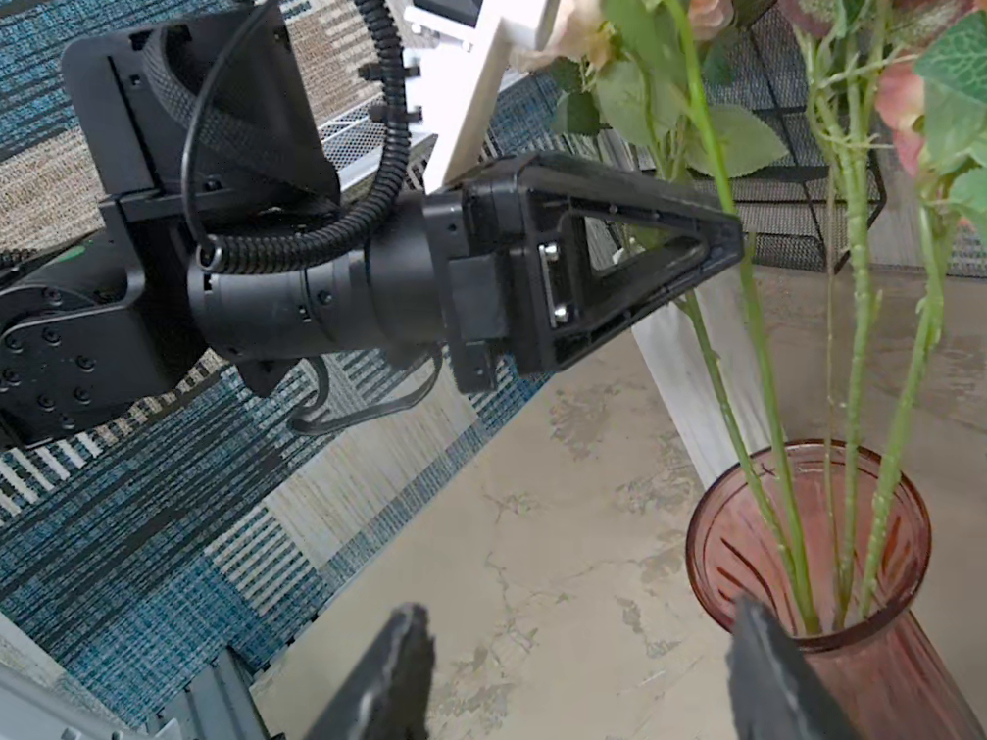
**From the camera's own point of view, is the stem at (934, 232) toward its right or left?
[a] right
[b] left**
a

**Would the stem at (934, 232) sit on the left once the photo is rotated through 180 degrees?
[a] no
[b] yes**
b

